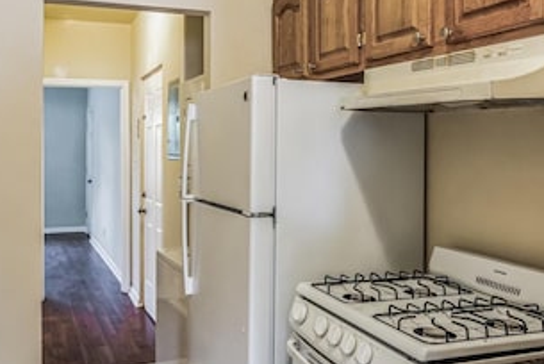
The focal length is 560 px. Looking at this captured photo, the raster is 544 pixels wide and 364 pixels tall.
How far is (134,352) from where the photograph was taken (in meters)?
3.91

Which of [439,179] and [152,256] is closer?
[439,179]

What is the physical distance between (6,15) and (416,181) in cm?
185

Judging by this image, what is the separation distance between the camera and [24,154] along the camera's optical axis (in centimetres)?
235

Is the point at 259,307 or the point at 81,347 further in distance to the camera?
the point at 81,347

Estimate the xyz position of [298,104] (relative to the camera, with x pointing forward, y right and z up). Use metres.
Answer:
(2.00, 0.09, 0.27)

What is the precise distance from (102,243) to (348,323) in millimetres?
6403

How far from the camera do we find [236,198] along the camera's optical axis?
2041mm

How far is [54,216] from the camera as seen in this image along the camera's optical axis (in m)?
9.09

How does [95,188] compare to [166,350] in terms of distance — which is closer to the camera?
[166,350]

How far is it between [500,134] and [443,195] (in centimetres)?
34

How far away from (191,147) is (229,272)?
683 millimetres

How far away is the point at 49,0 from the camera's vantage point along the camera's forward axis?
2.43 m

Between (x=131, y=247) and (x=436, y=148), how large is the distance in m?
3.73

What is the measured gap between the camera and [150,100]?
186 inches

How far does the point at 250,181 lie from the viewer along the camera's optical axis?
6.35 ft

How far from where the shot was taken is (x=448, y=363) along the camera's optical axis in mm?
1359

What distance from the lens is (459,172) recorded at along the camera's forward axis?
2.18 m

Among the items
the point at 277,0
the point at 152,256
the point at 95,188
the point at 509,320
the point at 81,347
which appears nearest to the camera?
the point at 509,320

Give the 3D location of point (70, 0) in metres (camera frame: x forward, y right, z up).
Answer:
(2.47, -0.92, 0.82)

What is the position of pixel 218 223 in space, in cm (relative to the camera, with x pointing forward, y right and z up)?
(220, -22, -17)

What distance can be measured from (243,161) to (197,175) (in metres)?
0.53

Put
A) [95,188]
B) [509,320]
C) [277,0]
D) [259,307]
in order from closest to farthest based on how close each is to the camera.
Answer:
[509,320] → [259,307] → [277,0] → [95,188]
